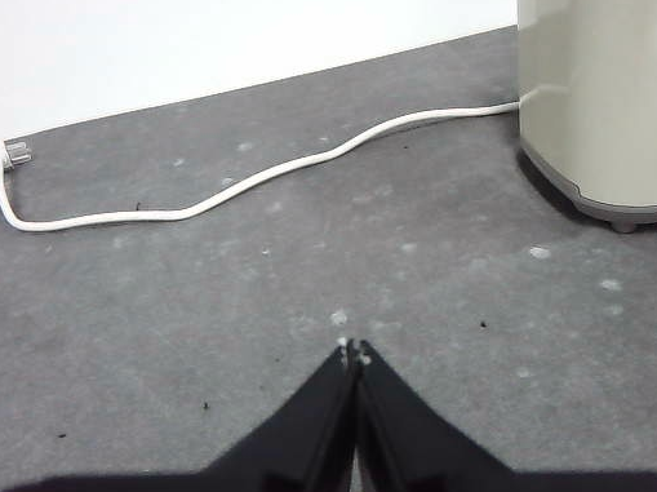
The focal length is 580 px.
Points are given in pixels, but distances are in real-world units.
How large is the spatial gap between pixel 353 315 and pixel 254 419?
81mm

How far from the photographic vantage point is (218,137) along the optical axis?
60.8cm

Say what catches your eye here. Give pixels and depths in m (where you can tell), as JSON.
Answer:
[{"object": "white cord", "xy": [256, 178]}, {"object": "toaster", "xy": [635, 75], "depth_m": 0.284}]

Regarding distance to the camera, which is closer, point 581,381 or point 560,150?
point 581,381

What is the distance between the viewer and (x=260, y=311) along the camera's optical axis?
351 millimetres

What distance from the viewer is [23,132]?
2.408 feet

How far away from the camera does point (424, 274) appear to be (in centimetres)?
34.9

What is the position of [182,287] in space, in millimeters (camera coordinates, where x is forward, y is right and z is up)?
(391, -96, -27)

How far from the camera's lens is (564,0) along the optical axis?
0.982 ft

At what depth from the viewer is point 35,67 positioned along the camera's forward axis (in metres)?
0.70

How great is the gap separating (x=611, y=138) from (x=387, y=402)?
0.26 meters

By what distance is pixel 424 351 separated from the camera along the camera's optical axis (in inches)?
11.63

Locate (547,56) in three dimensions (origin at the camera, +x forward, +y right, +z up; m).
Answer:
(0.335, 0.127, 0.110)

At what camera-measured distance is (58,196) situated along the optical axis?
55.8 centimetres

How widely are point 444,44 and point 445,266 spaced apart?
0.47m

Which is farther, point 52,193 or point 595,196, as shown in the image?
point 52,193

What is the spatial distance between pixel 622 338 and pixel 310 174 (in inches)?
11.31

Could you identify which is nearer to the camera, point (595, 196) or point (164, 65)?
point (595, 196)
